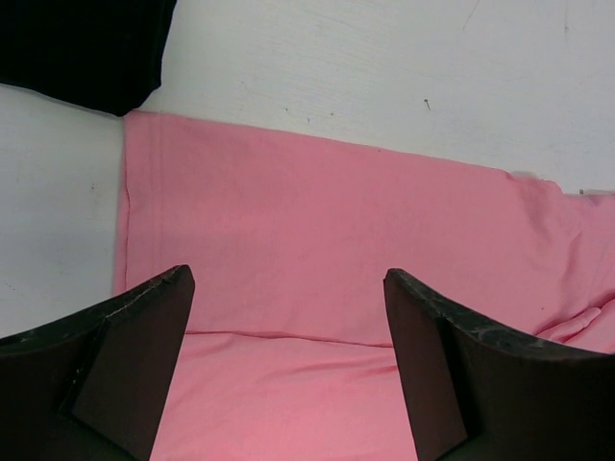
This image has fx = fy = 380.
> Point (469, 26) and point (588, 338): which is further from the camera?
Point (588, 338) is the more distant one.
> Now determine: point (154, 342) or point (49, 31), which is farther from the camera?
The more distant is point (49, 31).
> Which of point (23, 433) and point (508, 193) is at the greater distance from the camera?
The farther one is point (508, 193).
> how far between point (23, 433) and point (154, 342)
Somewhere around 2 inches.
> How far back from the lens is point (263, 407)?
I'd estimate 12 inches.
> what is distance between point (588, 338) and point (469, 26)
approx 13 inches
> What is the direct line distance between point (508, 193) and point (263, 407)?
Straight line: 12 inches.
